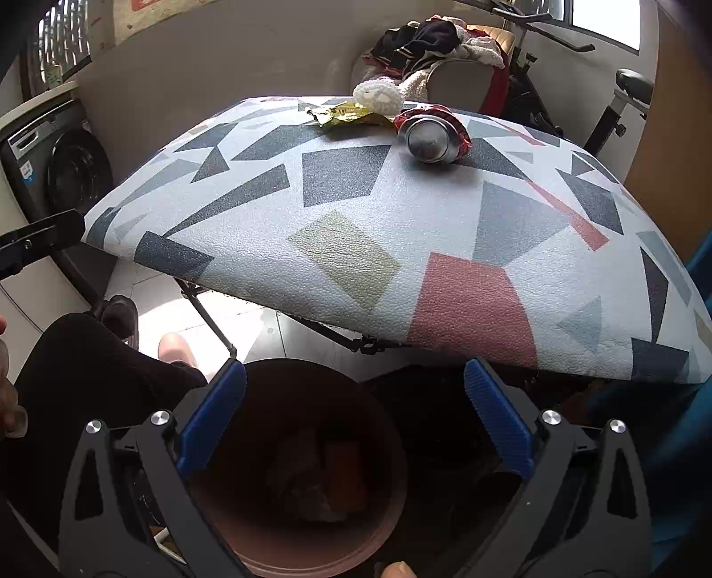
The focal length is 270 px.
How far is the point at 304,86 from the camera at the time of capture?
1045mm

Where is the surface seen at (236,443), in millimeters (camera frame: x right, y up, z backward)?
(-177, -235, -326)

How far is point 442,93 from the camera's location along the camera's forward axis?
28.81 inches

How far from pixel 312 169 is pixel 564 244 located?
10.48 inches

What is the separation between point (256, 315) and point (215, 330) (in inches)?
6.79

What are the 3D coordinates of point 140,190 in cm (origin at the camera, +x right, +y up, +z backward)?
(-32.3, 14.2, -29.7)

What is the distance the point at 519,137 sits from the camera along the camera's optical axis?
391 mm

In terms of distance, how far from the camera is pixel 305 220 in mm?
217

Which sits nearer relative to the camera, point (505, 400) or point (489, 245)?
point (505, 400)

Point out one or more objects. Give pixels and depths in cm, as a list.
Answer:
- brown bin (312, 498): 32.9 cm

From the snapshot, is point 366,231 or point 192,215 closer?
point 366,231

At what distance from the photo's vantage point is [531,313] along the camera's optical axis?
0.498 feet

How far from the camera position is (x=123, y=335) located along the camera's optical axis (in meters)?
0.642

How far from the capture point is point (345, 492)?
31.9 centimetres

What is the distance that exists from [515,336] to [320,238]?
0.496ft

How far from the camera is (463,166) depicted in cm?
28.2

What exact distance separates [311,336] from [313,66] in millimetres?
1194

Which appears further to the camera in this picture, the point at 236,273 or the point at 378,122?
the point at 378,122
